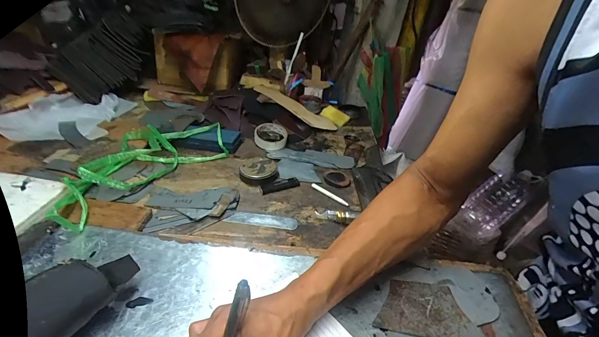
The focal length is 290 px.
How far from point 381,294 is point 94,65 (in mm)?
919

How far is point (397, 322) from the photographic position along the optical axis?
0.33 m

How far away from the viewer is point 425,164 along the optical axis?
1.124 ft

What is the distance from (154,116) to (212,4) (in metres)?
0.49

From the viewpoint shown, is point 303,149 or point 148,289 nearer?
point 148,289

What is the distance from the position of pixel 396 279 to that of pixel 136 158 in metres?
0.55

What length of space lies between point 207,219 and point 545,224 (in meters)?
1.60

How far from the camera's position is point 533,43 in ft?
0.70

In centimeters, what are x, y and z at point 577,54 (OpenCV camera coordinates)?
(17.0, -7.0, 17.8)

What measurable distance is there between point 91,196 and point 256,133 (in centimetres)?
37.7

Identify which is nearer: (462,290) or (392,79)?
(462,290)

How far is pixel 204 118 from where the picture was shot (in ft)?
2.70

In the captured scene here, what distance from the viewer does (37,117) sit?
69.9 cm

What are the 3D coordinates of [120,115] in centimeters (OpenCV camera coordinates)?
(-50.8, -15.2, 82.5)

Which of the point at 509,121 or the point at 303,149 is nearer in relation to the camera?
the point at 509,121

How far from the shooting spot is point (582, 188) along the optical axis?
0.659ft

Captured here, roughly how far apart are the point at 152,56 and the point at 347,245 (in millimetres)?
890

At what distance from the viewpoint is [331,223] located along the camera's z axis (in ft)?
1.63

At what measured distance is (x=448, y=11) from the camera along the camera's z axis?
168.0cm

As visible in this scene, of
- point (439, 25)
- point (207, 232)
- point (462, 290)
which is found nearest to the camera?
point (462, 290)

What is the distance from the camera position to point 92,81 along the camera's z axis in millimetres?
814

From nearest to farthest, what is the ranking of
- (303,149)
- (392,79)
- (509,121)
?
(509,121) → (303,149) → (392,79)

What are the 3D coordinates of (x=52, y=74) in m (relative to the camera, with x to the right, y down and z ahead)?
(-0.649, -0.247, 0.763)
